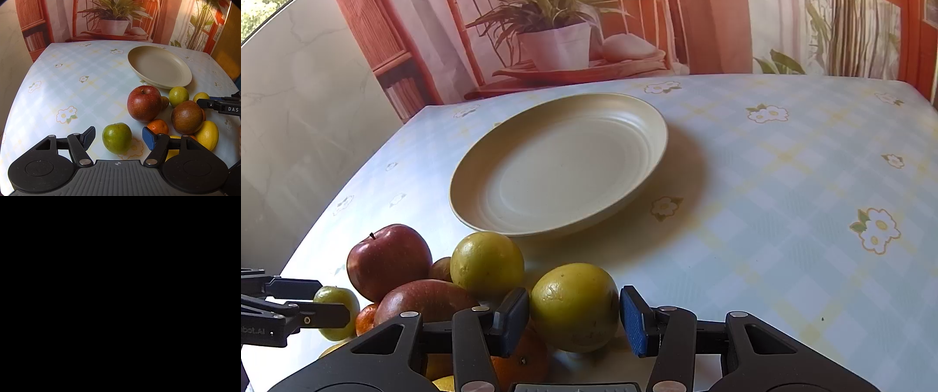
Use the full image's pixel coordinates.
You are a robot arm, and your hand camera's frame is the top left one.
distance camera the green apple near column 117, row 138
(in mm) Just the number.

124

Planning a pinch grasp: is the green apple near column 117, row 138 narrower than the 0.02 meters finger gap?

no

